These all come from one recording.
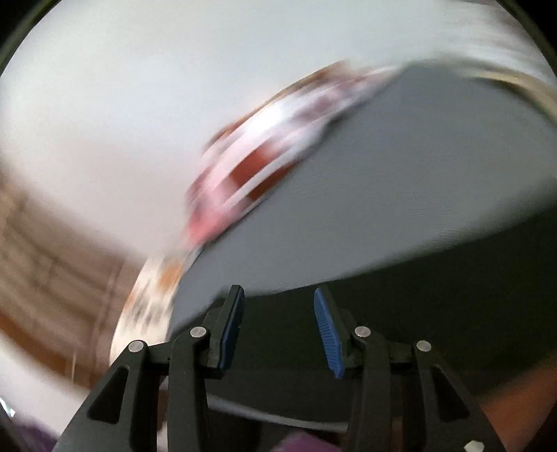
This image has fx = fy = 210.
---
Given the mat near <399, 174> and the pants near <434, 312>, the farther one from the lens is the mat.
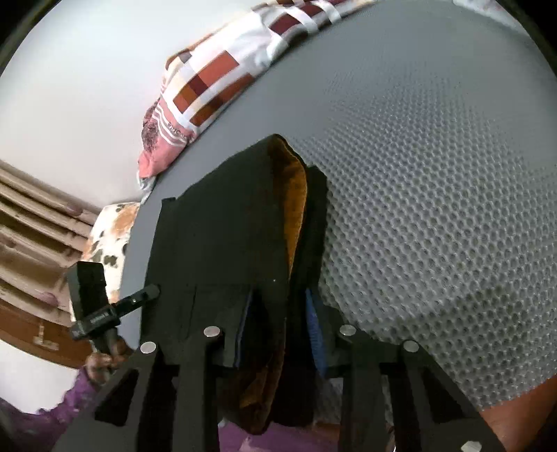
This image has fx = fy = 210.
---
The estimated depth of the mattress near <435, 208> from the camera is 3.9 inches.
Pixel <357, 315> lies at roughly 4.5 inches from the camera.
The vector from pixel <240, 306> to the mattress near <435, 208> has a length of 4.7 inches.
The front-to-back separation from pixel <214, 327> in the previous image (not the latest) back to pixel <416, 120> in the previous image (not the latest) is 6.6 inches.
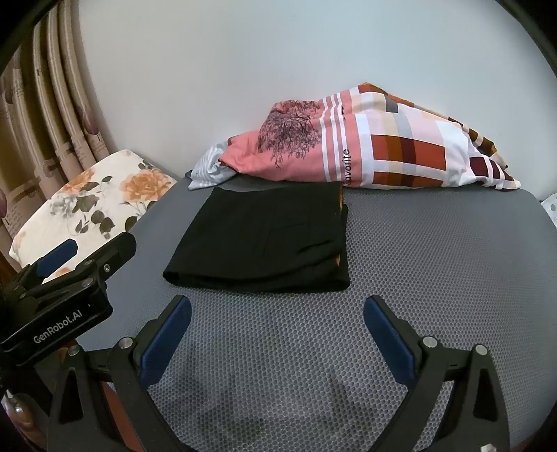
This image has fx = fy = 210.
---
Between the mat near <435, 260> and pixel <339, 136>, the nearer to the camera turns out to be the mat near <435, 260>.
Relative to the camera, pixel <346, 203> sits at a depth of 15.7 inches.
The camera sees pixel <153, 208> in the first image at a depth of 32.8 inches.
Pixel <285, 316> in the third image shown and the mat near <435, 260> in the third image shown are 9.4 inches apart.
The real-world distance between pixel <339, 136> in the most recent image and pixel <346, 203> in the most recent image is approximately 5.3 inches.
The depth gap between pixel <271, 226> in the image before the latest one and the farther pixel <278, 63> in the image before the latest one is 7.3 inches.
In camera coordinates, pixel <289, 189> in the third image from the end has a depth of 18.5 inches.
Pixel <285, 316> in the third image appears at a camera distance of 10.2 inches.
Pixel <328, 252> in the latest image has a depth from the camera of 10.1 inches.
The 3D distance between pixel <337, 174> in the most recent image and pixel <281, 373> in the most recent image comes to 14.2 inches.
